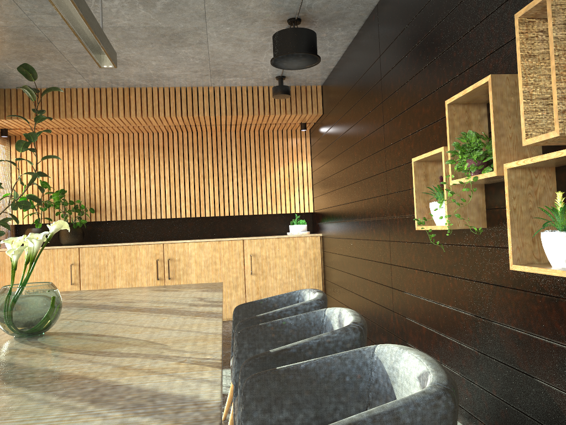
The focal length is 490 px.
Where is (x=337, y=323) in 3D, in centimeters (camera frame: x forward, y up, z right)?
(260, -59, 29)

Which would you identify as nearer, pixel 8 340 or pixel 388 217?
pixel 8 340

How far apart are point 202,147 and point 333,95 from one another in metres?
2.75

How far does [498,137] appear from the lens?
7.73 feet

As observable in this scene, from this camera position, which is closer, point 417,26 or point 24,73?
point 417,26

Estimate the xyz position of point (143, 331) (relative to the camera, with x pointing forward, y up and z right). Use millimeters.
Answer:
(2292, -557, -650)

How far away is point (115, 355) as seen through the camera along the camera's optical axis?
6.10 ft

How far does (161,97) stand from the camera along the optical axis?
705 centimetres

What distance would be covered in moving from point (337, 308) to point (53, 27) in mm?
4170

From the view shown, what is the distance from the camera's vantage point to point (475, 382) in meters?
3.12

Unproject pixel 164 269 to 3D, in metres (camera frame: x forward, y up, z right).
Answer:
(7.48, -0.87, -1.80)

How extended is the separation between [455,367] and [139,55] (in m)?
4.74

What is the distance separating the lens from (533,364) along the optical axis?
2515 millimetres

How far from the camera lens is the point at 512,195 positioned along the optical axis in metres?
2.26

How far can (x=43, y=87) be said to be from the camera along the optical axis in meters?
6.84

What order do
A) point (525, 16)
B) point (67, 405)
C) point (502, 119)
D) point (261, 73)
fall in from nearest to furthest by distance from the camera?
point (67, 405)
point (525, 16)
point (502, 119)
point (261, 73)

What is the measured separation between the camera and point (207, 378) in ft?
4.95

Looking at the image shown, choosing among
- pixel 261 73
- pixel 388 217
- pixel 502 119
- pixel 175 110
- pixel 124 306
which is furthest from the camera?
pixel 175 110

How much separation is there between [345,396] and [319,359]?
0.54 ft

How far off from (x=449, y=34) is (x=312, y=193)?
5.29 m

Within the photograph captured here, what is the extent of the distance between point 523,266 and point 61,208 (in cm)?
739

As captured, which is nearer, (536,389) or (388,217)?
(536,389)

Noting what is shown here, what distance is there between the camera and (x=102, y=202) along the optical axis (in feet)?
26.2
